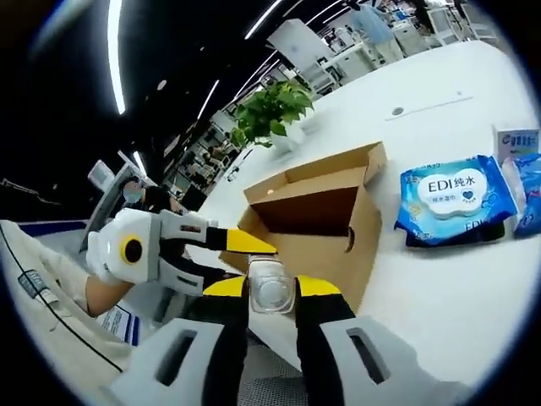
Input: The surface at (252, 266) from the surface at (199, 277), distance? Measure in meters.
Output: 0.07
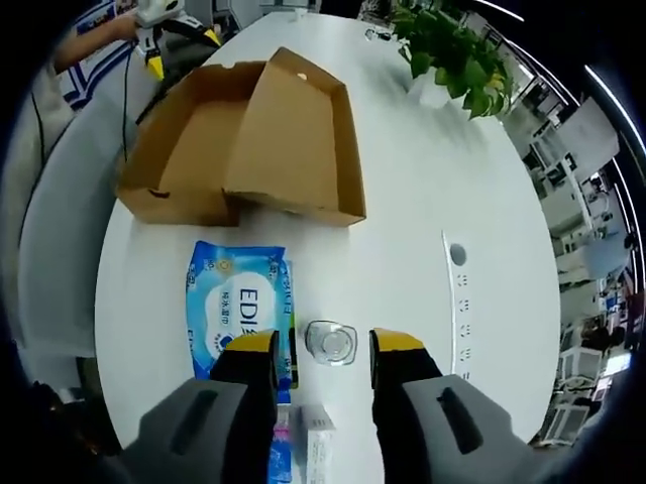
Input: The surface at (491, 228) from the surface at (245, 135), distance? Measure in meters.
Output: 0.47
